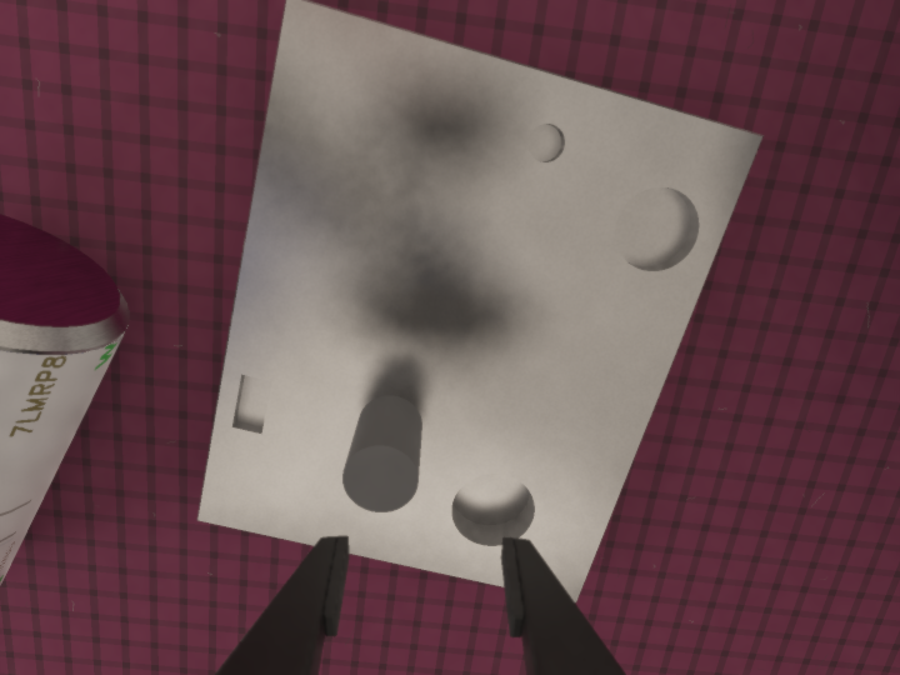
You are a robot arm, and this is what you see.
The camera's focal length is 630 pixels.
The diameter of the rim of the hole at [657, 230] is 2.3 cm.
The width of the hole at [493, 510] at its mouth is 2.7 cm.
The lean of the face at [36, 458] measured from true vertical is 17°.
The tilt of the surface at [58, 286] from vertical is 0°.
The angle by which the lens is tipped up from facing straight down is 18°.
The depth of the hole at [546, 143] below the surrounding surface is 0.5 cm.
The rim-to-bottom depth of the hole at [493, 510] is 1.2 cm.
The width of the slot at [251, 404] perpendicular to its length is 0.9 cm.
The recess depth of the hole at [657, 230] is 0.6 cm.
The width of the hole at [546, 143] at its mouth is 1.0 cm.
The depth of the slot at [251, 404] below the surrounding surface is 0.4 cm.
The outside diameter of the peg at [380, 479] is 2.0 cm.
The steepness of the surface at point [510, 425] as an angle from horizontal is 0°.
